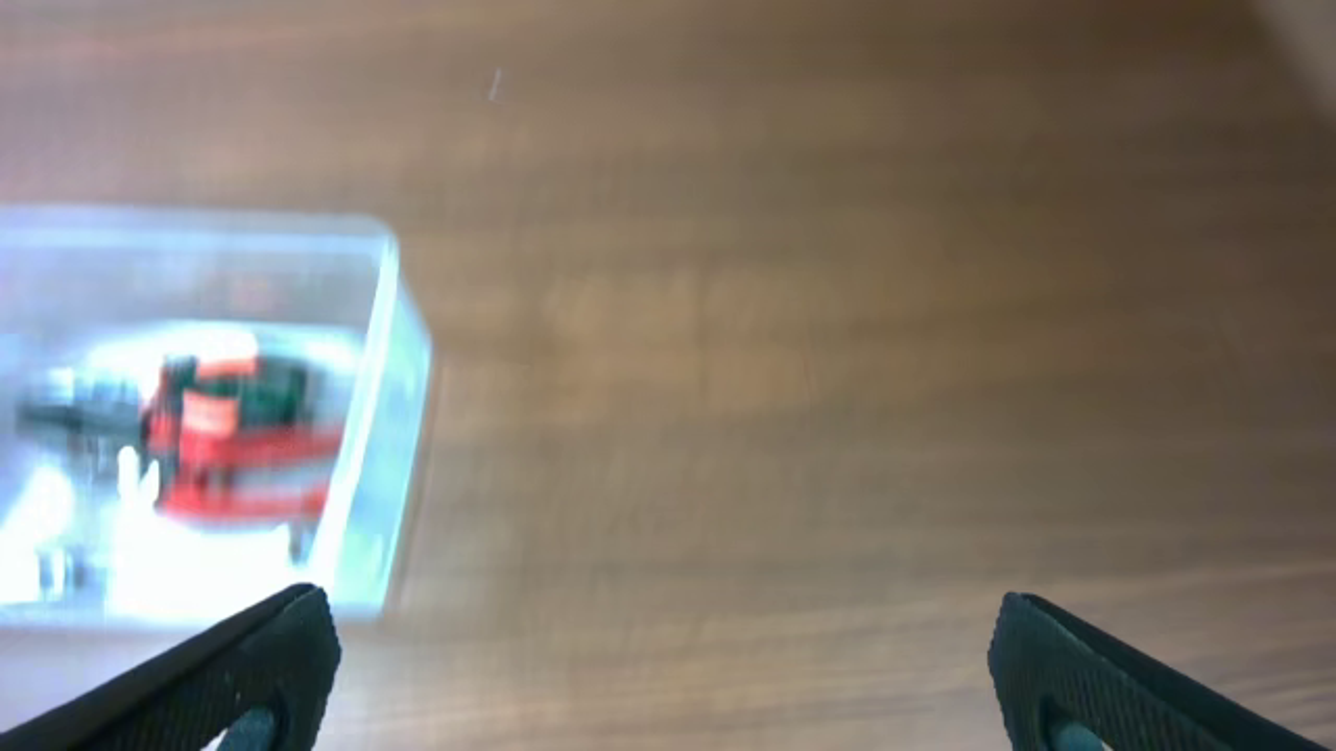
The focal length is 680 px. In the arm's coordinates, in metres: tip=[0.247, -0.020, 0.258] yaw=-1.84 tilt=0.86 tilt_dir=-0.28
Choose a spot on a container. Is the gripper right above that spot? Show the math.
Container: pixel (216, 343)
Going straight down, the gripper lands at: (655, 669)
Error right in the picture ≈ -0.275 m
Error up in the picture ≈ 0.182 m
Picture right, in the arm's axes = (cos(yaw), sin(yaw)) = (cos(-1.84), sin(-1.84)) = (-0.266, -0.964)
Picture up, in the arm's axes = (-sin(yaw), cos(yaw)) = (0.964, -0.266)
Move = error right · picture right + error up · picture up = -0.275 · (-0.266, -0.964) + 0.182 · (0.964, -0.266) = (0.249, 0.217) m
Goal = tip + move = (0.247, -0.020) + (0.249, 0.217) = (0.496, 0.197) m
Length of the move = √(0.249² + 0.217²) = 0.330 m
Lined up (within 0.02 m)? 0.330 ≥ 0.02, so no
